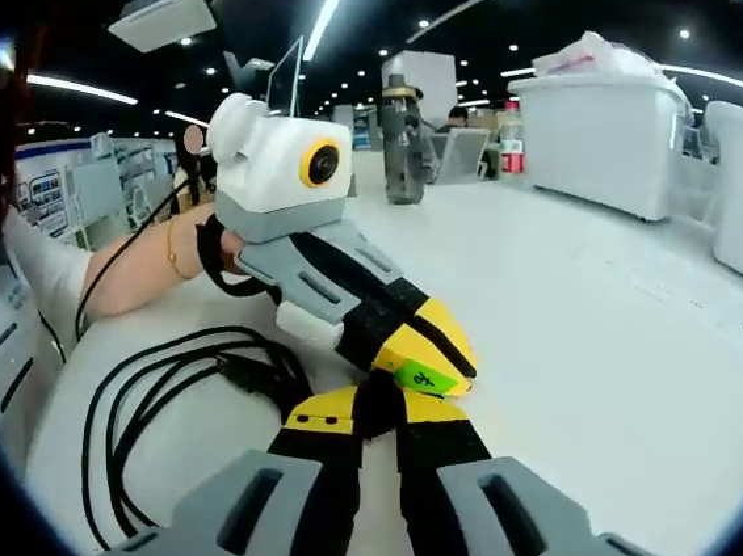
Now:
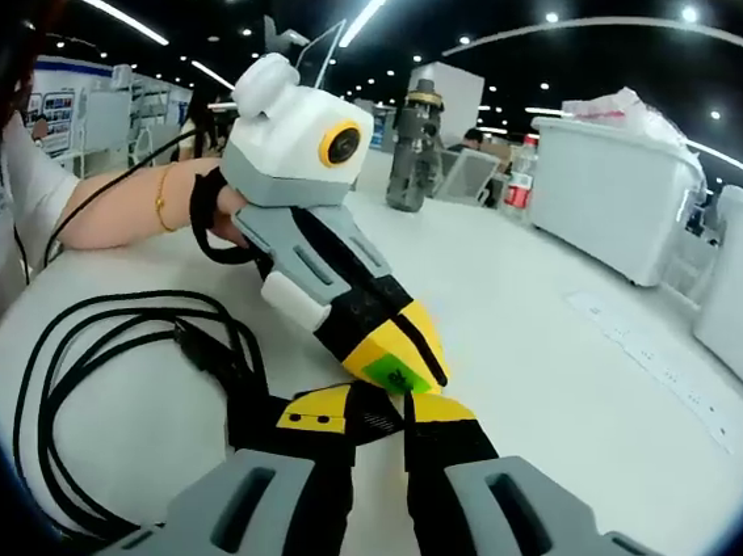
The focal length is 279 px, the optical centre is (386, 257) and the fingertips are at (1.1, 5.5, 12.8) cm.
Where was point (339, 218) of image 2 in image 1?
[340, 232]
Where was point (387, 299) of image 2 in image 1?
[401, 304]
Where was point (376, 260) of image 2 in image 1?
[384, 265]
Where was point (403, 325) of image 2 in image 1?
[420, 327]
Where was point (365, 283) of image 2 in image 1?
[376, 292]
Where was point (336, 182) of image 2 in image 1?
[327, 200]
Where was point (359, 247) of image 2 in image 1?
[365, 256]
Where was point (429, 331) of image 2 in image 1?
[451, 326]
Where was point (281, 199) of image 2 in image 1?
[277, 231]
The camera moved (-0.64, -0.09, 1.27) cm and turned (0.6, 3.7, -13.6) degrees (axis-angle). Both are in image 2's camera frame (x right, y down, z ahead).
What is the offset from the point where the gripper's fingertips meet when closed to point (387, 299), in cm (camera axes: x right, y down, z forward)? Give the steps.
Match in image 1: (401, 304)
Lens distortion: too large to triangulate
Depth ≈ 14.7 cm
Right of the camera = (x − centre x) × depth / focal length = (387 − 386) × 14.7 / 279 = 0.1 cm
Down from the camera = (y − centre y) × depth / focal length = (299 − 257) × 14.7 / 279 = 2.2 cm
Offset = (right, down, depth) − fingertips = (0.1, 2.2, 14.7) − (1.1, 5.5, 12.8) = (-1.0, -3.3, 1.9) cm
Is that point where the fingertips would close? no
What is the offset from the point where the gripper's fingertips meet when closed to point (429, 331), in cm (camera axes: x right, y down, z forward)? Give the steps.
Match in image 1: (451, 326)
Lens distortion: small
With the camera's turn undone = (451, 326) rotated by (-0.6, -3.7, 13.6) degrees = (414, 339)
Shift in x = 414 − 429 = -15 px
Pixels from centre = 414 − 386 = 28 px
Depth = (focal length × move right − pixels from centre × move ahead) / shift = (279 × (-0.64) − 28 × 1.27) / (-15) = (-178.56 − 35.56) / (-15) = -214.12 / (-15) = 14.3 cm
Right of the camera = (x − centre x) × depth / focal length = (429 − 386) × 14.3 / 279 = 2.2 cm
Down from the camera = (y − centre y) × depth / focal length = (331 − 257) × 14.3 / 279 = 3.8 cm
Offset = (right, down, depth) − fingertips = (2.2, 3.8, 14.3) − (1.1, 5.5, 12.8) = (1.1, -1.7, 1.5) cm
Is that point where the fingertips would close? no
